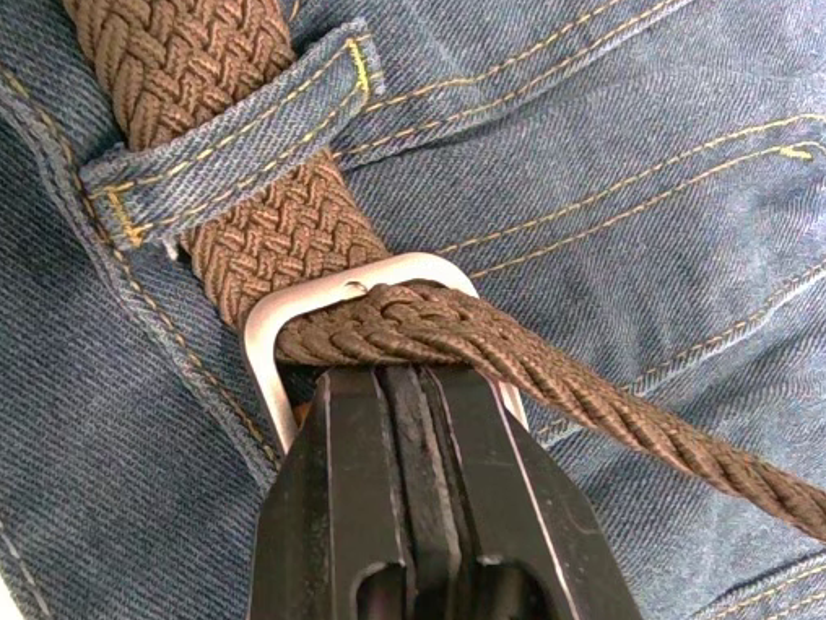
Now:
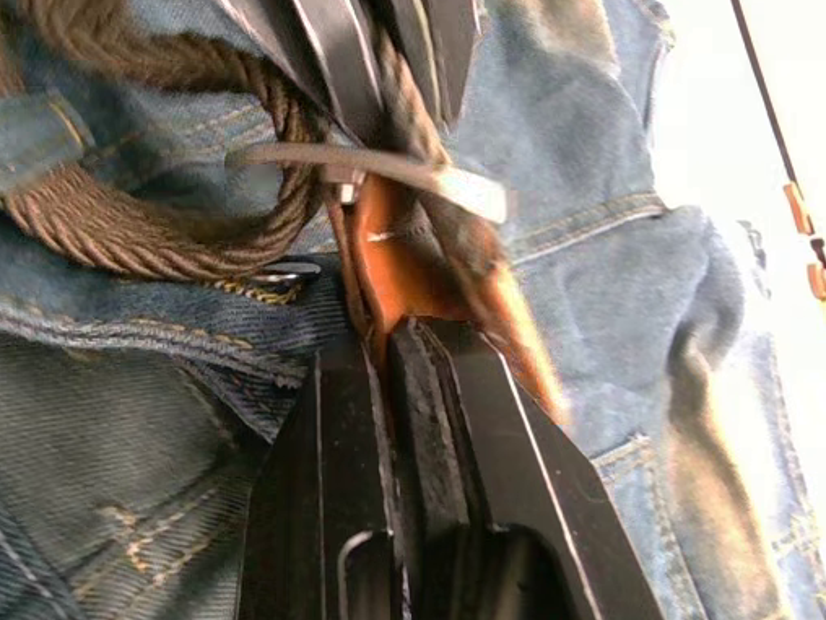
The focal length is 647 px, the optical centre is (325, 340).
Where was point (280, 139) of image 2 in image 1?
moved
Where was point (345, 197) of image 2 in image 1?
moved
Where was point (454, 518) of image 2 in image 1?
on the gripper
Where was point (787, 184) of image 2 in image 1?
out of view
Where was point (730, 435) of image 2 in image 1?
out of view
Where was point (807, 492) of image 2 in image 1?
out of view
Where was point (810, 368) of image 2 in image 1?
out of view
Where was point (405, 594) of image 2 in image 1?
on the gripper
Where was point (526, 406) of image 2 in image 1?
on the gripper
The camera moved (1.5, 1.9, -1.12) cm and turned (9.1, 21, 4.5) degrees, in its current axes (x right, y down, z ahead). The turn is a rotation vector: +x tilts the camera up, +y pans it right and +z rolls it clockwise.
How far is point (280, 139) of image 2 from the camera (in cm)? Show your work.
Same point in image 1: it moved, so can't triangulate
Depth ~ 9.4 cm
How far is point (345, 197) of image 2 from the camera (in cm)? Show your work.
Same point in image 1: it moved, so can't triangulate
Depth ~ 9.1 cm
